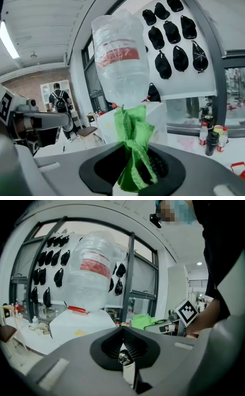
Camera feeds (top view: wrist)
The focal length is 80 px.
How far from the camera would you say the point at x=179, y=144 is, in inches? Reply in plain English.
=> In camera coordinates, the point at x=179, y=144 has a depth of 19.8 in.
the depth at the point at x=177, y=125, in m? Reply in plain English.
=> The distance between the lens and the point at x=177, y=125 is 0.763 m.
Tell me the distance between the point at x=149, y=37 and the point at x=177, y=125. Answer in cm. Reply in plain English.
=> The distance separating the point at x=149, y=37 and the point at x=177, y=125 is roughly 106.1 cm.
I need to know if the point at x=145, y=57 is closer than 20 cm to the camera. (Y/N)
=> N
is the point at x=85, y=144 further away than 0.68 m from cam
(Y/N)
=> Y
